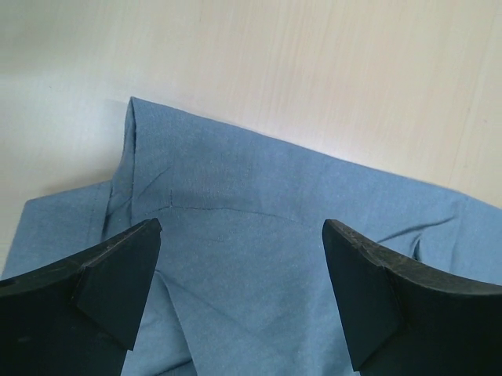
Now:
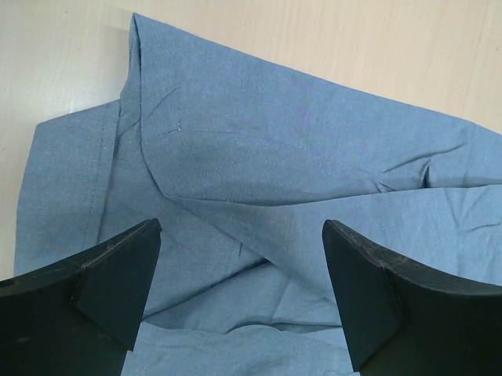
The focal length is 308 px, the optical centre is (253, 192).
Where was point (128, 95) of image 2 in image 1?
[120, 177]
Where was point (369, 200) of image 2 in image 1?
hidden
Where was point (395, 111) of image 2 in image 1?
[389, 185]
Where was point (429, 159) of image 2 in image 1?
[420, 232]
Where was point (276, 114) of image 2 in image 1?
[270, 188]
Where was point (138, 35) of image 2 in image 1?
[134, 119]
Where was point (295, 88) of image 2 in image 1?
[290, 163]
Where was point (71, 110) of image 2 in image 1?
[62, 185]
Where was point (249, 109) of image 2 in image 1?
[242, 183]
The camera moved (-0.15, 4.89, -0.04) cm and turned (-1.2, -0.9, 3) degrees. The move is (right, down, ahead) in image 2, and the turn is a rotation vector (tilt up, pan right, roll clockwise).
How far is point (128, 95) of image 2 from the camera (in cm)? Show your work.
Same point in image 1: (120, 177)
Lens distortion: small
Corrected for the turn = (120, 177) rotated by (1.2, 0.9, -3) degrees = (125, 177)
Parallax in y = 177 - 95 = 82 px
Pixels from centre = 177 - 192 = -15 px
Depth = (focal length · move down - pixels from centre · move ahead) / parallax = (308 · 4.89 - (-15) · (-0.04)) / 82 = (1506.12 - 0.6) / 82 = 1505.52 / 82 = 18.4 cm
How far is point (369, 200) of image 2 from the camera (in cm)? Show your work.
Same point in image 1: hidden, so can't triangulate
Depth by eye ≈ 24.9 cm
